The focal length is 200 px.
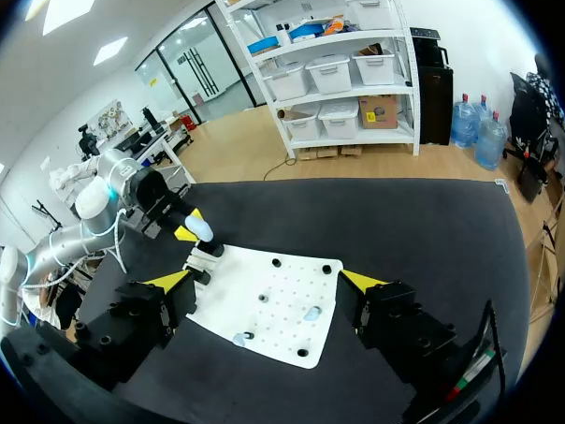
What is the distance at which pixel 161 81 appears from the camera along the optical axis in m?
3.098

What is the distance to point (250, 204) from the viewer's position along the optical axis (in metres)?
0.431

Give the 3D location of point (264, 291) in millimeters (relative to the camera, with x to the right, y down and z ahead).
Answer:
(-26, 120, 280)

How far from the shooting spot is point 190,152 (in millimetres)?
3017

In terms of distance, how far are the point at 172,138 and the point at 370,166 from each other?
331.0cm

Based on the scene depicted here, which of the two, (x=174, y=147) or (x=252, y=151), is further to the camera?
(x=174, y=147)

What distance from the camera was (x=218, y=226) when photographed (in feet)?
1.385

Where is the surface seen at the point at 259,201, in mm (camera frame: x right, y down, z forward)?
(-50, -22, 428)

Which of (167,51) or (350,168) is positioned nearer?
(350,168)

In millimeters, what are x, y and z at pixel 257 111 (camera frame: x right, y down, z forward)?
(-421, -1761, 3151)

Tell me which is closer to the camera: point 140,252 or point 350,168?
point 140,252

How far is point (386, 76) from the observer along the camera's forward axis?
3.221 feet

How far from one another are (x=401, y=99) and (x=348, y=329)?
203.5cm

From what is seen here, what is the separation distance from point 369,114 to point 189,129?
12.625 ft

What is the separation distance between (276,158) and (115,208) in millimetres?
1721

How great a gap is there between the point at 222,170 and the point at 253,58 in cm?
133.2

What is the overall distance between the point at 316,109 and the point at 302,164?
50.4cm

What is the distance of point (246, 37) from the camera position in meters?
1.166

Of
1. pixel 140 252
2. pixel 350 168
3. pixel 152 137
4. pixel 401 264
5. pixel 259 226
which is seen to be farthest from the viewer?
pixel 152 137

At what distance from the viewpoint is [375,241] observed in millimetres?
277

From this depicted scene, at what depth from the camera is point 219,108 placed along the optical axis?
3588 millimetres

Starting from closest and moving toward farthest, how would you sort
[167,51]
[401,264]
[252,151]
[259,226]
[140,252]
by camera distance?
[401,264], [259,226], [140,252], [252,151], [167,51]

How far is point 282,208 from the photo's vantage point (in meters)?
0.392
